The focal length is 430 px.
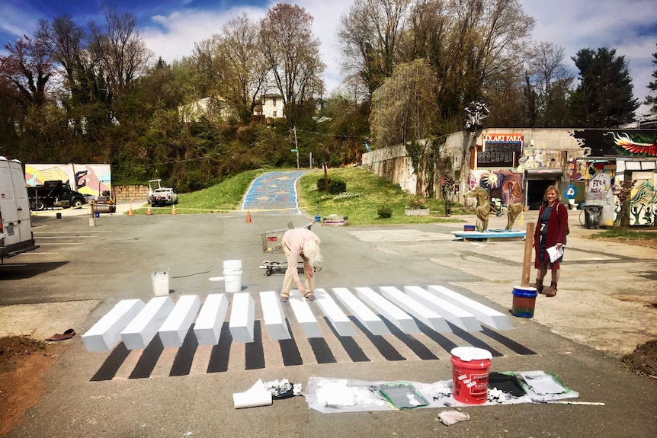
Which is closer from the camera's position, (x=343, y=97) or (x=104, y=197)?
(x=104, y=197)

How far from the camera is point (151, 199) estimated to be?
3834 cm

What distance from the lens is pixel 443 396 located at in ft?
14.4

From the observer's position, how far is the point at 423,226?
73.6 ft

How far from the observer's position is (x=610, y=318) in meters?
7.07

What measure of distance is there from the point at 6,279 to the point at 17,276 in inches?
14.2

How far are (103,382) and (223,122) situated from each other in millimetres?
65800

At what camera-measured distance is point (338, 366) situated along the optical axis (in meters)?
5.13

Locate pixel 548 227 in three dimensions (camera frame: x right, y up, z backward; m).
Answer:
(4.25, -0.16, -8.37)

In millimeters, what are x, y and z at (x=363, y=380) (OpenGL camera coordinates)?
(382, -1779, -4762)

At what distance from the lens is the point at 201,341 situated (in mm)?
5336

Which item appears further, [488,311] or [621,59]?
[621,59]

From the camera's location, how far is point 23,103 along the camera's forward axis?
2280 inches

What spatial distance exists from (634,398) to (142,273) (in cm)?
1031

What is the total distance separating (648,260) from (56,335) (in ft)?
47.3

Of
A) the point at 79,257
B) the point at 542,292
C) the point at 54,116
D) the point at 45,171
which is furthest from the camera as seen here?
the point at 54,116

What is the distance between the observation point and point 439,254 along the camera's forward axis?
13.7 meters

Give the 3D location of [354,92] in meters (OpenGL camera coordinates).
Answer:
(3.70, 17.78, -60.78)

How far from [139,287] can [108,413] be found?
5.67m

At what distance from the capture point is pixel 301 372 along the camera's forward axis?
4.97 metres

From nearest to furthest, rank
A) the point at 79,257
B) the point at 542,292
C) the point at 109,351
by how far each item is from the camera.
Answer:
the point at 109,351, the point at 542,292, the point at 79,257

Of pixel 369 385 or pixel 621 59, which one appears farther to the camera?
pixel 621 59

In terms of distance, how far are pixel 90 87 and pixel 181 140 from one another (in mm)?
15058
